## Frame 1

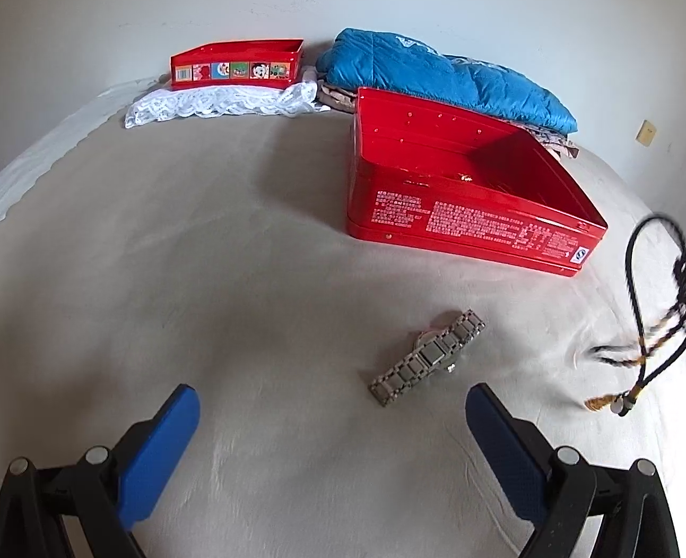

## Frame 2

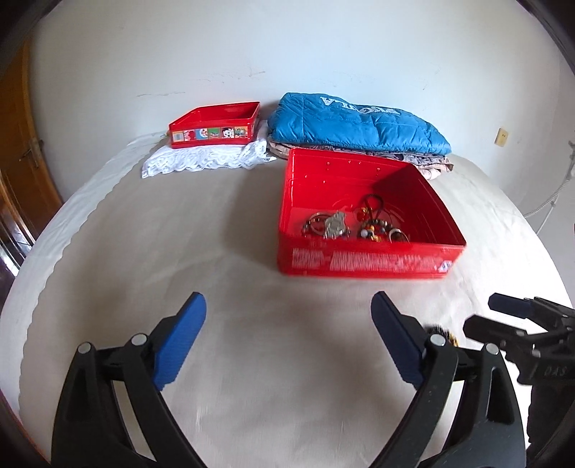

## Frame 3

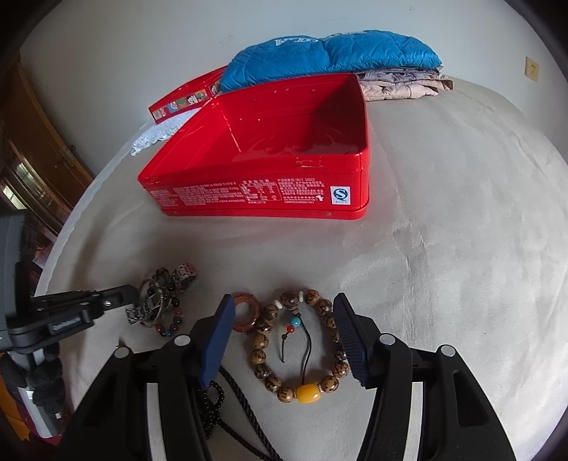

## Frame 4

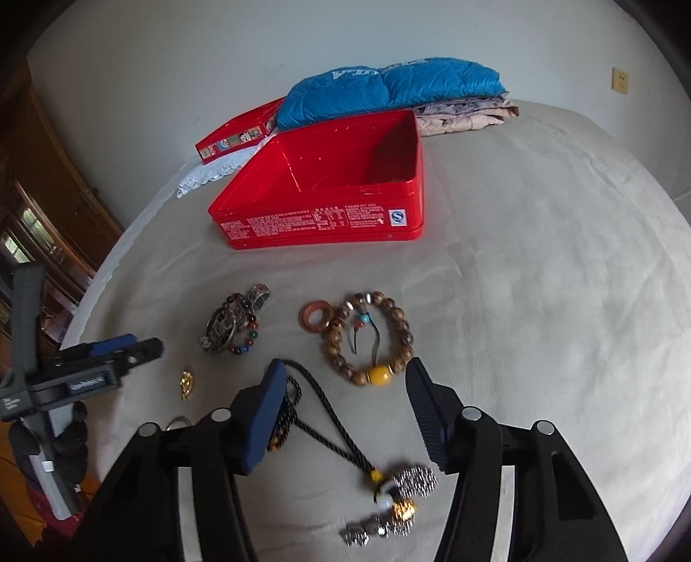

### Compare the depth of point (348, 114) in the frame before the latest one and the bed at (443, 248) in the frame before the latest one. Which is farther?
Point (348, 114) in the frame before the latest one

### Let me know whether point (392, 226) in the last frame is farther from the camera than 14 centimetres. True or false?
True

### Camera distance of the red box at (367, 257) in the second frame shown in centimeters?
23.6 centimetres

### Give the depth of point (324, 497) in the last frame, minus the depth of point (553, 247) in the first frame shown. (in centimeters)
-10.9 centimetres

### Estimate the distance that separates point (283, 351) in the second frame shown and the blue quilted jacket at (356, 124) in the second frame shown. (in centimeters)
47.3 centimetres

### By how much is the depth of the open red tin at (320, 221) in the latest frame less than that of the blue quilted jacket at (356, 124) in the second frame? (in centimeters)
18.2 centimetres

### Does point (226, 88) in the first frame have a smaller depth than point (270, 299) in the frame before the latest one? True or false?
False

